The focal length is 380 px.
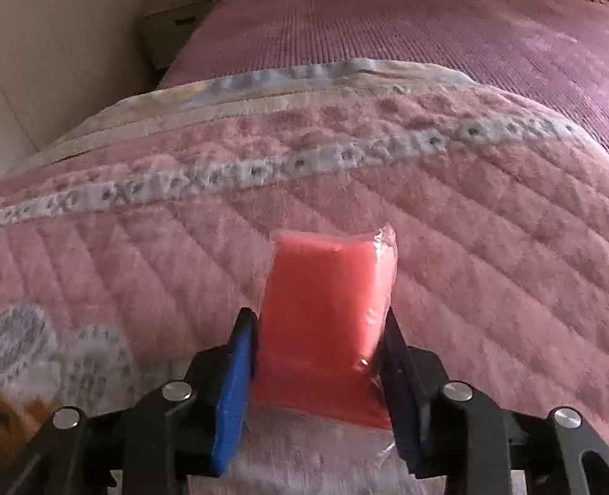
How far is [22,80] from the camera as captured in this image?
0.948 meters

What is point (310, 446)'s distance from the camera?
120 millimetres

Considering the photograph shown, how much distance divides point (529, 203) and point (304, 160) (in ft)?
0.383

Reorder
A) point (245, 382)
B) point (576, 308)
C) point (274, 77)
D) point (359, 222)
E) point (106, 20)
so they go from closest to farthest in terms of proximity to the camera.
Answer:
point (245, 382)
point (576, 308)
point (359, 222)
point (274, 77)
point (106, 20)

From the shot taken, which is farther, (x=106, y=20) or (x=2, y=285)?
(x=106, y=20)

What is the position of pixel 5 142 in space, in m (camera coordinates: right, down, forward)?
(-0.988, -0.327, 0.915)

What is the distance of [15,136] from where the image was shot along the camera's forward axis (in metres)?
0.960

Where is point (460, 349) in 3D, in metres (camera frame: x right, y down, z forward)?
(0.058, 0.039, 0.130)

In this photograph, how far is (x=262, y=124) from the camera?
0.222 meters

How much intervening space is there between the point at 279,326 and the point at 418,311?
0.190 ft

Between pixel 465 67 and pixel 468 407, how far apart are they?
0.720m

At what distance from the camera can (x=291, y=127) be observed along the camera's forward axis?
0.706 ft

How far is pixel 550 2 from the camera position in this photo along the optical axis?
3.062ft

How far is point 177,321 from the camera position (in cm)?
15.6

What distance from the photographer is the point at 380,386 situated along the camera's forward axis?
0.106 metres

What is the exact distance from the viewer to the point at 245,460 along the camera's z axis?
0.120 m

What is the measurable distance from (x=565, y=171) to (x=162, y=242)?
0.696 feet

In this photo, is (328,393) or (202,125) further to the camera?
(202,125)

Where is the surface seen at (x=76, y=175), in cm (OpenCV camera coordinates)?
(-15.4, -4.6, 21.8)

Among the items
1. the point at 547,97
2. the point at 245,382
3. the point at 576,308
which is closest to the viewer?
the point at 245,382

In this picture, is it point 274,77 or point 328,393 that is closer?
point 328,393

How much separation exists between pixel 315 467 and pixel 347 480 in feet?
0.039

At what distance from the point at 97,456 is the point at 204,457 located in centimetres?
2.6
